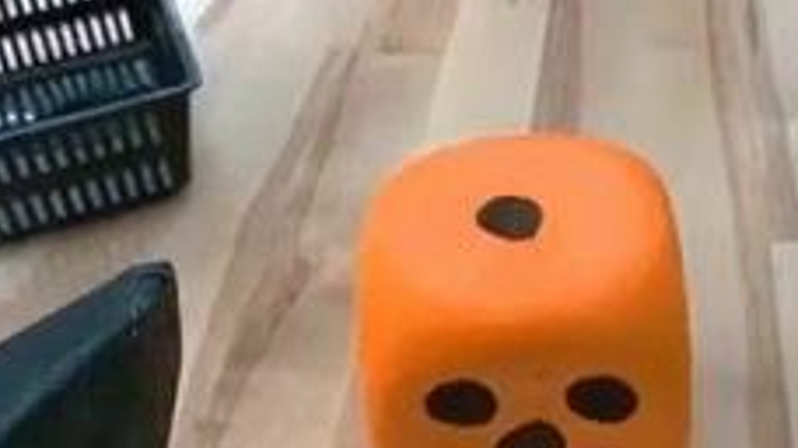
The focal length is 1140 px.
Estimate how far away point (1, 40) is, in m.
0.531
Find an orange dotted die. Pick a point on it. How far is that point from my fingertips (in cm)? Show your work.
Where the fingertips would meet: pixel (518, 306), depth ≈ 11.0 cm
Orange dotted die: pixel (523, 309), depth ≈ 26.0 cm
Ahead = object depth − fingertip depth = 26.0 − 11.0 = 15.0 cm
Right of the fingertips ≈ 1.5 cm
Down from the fingertips ≈ 2.7 cm
Straight-line distance = √(ahead² + right² + down²) = √(15.0² + 1.5² + 2.7²) = 15.3 cm
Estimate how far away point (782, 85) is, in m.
0.463
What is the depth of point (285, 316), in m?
0.382
